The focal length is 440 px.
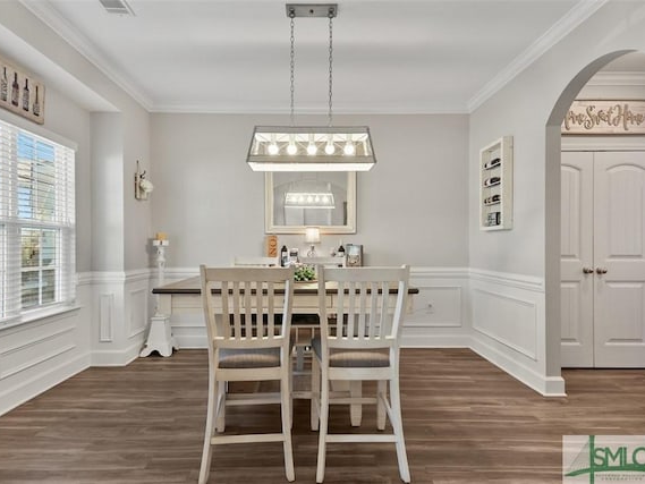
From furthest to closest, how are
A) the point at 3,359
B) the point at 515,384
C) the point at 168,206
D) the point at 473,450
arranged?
the point at 168,206 → the point at 515,384 → the point at 3,359 → the point at 473,450

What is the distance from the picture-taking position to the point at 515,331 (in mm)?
3843

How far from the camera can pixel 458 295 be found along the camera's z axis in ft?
16.3

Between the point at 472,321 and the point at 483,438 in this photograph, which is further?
the point at 472,321

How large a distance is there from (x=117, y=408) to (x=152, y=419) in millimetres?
370

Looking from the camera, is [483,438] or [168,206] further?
[168,206]

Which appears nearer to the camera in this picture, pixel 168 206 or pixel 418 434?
pixel 418 434

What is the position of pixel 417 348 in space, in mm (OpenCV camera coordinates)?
(1042, 1168, 4871)

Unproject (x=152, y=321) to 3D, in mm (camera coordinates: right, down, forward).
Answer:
(-1750, 816, 4530)

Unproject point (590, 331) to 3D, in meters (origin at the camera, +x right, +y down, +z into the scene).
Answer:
(2.40, 0.80, 4.02)

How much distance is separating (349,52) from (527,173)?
1.74 meters

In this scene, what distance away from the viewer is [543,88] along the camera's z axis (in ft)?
11.2

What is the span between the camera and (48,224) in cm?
346

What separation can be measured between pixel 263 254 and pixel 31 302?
2231mm

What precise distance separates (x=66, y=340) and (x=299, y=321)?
232 cm

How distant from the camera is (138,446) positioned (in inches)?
96.8

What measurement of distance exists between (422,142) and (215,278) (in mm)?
3536

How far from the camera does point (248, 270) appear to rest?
207 centimetres

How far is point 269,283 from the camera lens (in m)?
2.09

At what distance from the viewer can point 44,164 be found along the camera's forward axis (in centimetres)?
344

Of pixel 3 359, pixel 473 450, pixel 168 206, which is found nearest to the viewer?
pixel 473 450

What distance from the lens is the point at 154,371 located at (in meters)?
3.95

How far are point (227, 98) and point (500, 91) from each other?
271 centimetres
